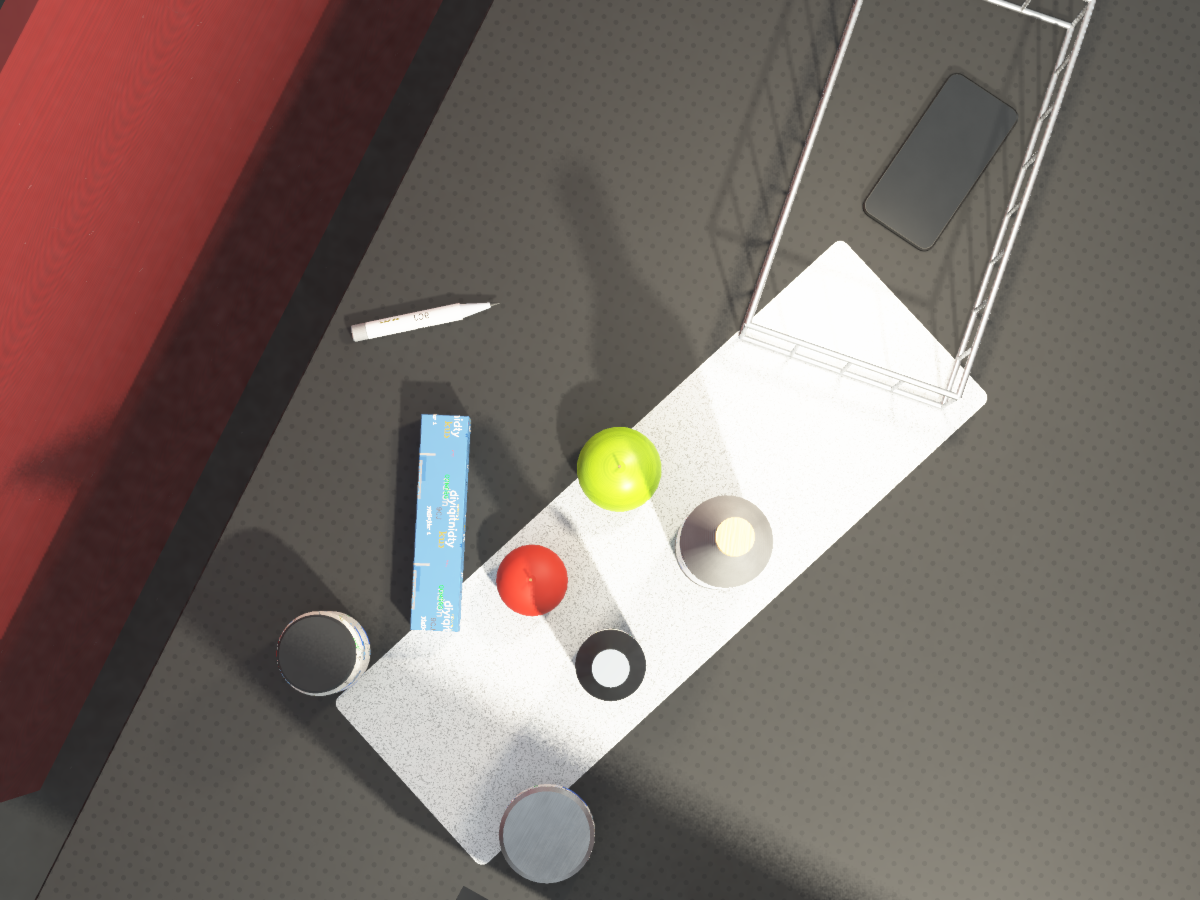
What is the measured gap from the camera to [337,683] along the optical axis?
1.886 meters

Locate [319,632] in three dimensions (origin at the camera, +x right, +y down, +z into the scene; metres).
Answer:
(-0.241, 0.157, 1.889)

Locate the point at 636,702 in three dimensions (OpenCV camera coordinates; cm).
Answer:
(3.3, 22.8, 198.4)

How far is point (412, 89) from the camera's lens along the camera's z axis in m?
2.740

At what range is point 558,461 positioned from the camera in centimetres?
200.0

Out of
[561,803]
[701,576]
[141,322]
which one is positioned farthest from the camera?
[141,322]

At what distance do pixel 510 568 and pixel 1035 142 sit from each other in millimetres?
619

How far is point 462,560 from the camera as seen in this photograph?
1.976 meters

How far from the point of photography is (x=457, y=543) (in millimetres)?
1958

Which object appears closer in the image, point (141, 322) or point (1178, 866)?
point (1178, 866)

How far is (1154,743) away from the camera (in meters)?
1.980

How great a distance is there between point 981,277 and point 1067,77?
0.198 m

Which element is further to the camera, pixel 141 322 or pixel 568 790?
pixel 141 322

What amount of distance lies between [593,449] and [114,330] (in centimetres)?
46.6

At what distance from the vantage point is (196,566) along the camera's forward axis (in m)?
2.698

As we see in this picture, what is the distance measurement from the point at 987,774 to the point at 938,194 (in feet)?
1.732

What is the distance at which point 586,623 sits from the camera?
1.989 metres

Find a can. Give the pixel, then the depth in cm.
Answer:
(547, 833), 194.1 cm
